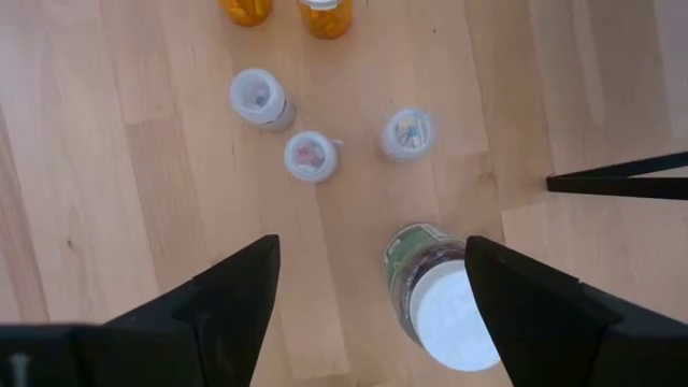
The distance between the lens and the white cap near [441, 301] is 16.4 cm.
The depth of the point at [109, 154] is 28.1 cm.
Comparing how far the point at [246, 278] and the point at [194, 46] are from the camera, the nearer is the point at [246, 278].
